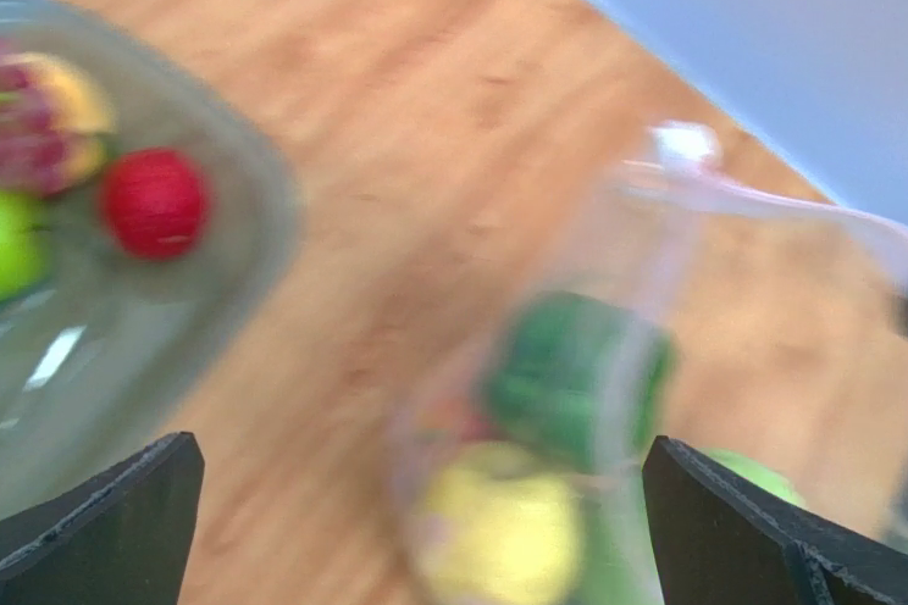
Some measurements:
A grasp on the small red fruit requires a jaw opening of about 6.3 cm.
